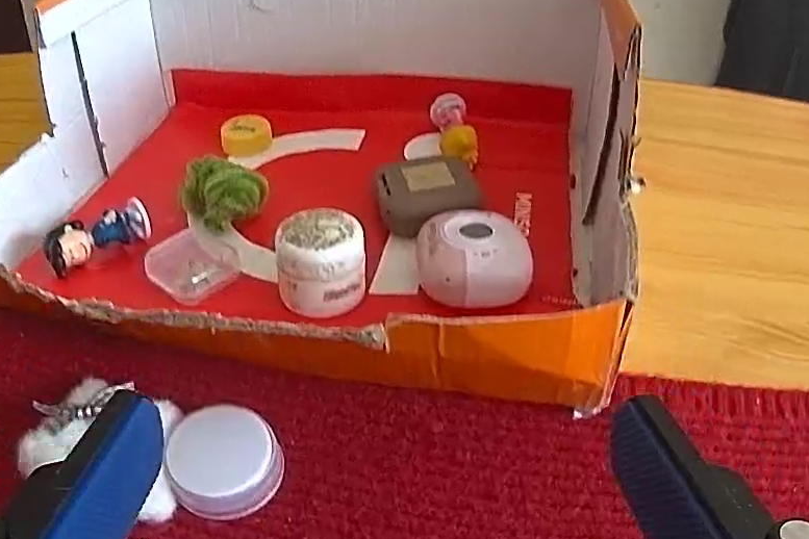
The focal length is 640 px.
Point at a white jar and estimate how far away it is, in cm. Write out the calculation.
Pixel: (321, 258)
Edges: (276, 263), (367, 263)
Size in the image = 367 - 276 = 91 px
Real size ≈ 3.5 cm
Depth = focal length · real size / size in the image = 640 · 3.5 / 91 = 24.6 cm
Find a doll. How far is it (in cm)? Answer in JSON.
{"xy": [97, 235], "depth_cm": 27.8}
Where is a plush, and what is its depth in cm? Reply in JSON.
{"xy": [55, 433], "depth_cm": 19.3}
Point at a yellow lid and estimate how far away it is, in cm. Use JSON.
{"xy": [245, 131], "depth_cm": 35.8}
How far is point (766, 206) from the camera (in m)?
0.319
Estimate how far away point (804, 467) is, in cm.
18.2
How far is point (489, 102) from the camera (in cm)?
36.7
